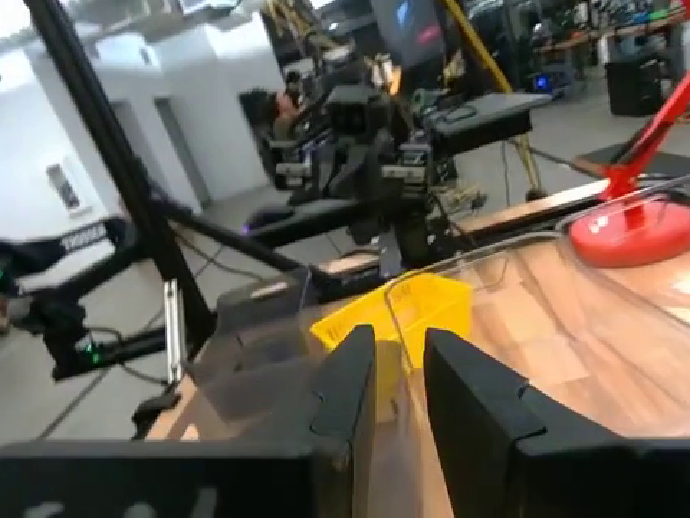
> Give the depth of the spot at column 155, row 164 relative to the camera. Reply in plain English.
From the viewpoint of this photo, the spot at column 155, row 164 is 5.0 meters away.
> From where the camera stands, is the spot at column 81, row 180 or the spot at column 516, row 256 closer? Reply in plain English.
Of the spot at column 81, row 180 and the spot at column 516, row 256, the one in front from the camera's view is the spot at column 516, row 256.
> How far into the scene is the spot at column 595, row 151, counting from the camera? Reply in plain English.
The z-distance from the camera to the spot at column 595, row 151 is 3.7 meters.
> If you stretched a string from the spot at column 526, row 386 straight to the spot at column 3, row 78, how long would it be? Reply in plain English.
The spot at column 3, row 78 lies at a distance from the spot at column 526, row 386 of about 5.4 meters.
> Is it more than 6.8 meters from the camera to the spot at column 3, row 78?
No
